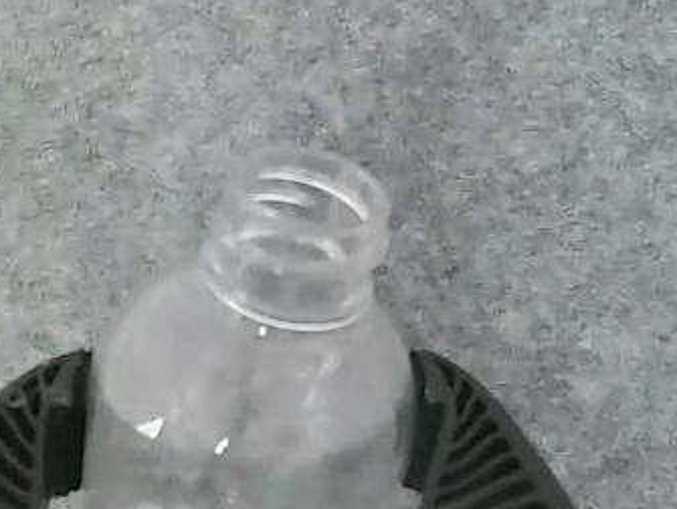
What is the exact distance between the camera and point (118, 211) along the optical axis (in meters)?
0.274

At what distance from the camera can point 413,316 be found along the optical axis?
0.847 ft

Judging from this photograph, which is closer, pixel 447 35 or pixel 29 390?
pixel 29 390

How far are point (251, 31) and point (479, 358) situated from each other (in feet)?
0.420

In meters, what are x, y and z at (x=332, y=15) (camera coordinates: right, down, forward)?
(-0.002, -0.078, 0.294)

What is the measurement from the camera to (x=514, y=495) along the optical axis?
0.107m

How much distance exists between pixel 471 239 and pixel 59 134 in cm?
13.3

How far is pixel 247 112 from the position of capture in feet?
0.932

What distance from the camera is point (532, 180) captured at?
0.271 meters

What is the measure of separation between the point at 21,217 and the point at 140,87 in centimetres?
5.7

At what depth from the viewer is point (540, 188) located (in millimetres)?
269

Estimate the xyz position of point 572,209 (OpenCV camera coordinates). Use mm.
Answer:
(66, -13, 267)

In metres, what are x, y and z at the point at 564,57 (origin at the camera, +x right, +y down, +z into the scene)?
(0.068, -0.060, 0.284)

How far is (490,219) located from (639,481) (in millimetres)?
79

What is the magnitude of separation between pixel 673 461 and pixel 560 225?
0.069 metres

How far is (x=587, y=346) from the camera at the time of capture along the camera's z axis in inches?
9.94

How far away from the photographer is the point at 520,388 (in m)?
0.249

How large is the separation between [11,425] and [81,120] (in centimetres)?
19.0

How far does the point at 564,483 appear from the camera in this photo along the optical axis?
240 millimetres

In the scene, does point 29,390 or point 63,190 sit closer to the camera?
point 29,390
